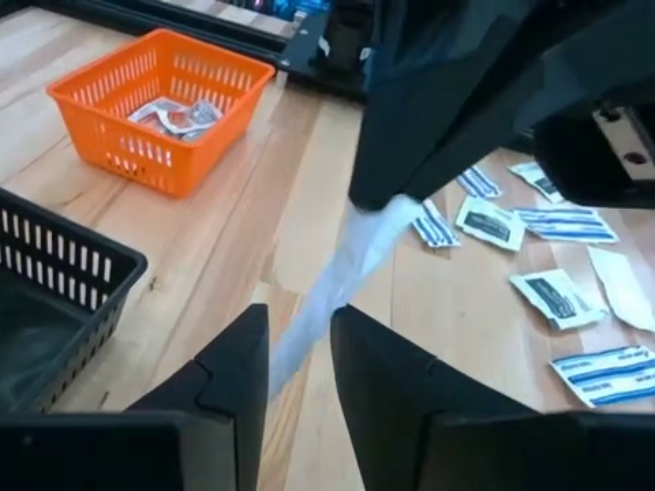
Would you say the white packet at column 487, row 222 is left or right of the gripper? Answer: Relative to the gripper, the white packet at column 487, row 222 is on the right.
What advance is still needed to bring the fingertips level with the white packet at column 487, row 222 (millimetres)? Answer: The axial distance from the jaws to the white packet at column 487, row 222 is 269 millimetres.
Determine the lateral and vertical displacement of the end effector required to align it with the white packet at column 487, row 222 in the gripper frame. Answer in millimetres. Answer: The in-plane displacement from the gripper axis to the white packet at column 487, row 222 amounts to 183 millimetres to the right and 53 millimetres down.
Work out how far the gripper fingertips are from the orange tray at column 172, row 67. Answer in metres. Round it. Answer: The orange tray at column 172, row 67 sits 0.37 metres from the gripper's fingertips.
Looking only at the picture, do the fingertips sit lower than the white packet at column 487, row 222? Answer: Yes.
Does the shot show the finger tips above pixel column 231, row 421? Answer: Yes.
